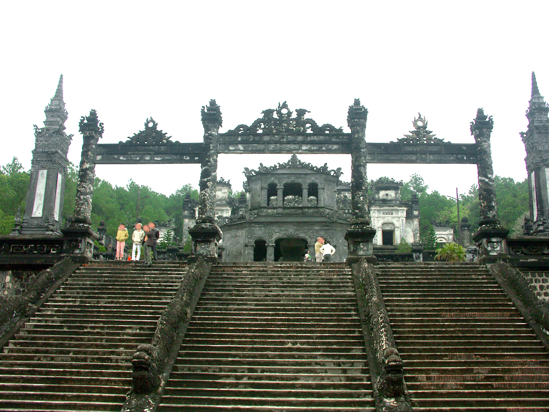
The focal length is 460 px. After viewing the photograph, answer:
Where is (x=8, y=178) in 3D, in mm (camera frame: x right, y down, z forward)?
(-20475, -2092, 35690)

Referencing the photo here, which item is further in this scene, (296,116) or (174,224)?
(174,224)

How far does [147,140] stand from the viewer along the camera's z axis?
1603 centimetres

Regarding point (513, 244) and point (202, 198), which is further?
point (202, 198)

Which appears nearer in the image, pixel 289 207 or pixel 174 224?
pixel 289 207

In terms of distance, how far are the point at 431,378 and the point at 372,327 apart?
56.8 inches

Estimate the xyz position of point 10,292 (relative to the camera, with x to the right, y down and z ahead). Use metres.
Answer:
(-7.08, 2.31, 12.35)

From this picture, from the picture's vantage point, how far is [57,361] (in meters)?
8.61

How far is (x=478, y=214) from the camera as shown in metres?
51.8

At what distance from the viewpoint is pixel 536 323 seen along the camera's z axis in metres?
9.17

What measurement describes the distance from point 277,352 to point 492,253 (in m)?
7.25

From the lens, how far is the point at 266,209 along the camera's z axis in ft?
83.2

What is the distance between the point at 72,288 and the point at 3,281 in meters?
2.73

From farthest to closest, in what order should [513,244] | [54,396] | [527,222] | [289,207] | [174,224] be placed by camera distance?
[174,224]
[289,207]
[527,222]
[513,244]
[54,396]

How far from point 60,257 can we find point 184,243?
2073 cm

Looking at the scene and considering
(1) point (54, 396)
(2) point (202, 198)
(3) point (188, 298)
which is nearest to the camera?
(1) point (54, 396)

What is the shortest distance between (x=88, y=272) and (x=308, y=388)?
7159 millimetres

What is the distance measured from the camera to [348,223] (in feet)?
82.1

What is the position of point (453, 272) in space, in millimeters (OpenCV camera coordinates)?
(4746, 1760, 11920)

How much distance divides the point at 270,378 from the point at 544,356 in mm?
5166

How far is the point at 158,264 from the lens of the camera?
41.7 ft

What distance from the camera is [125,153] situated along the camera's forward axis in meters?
16.0

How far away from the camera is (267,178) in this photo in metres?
26.4
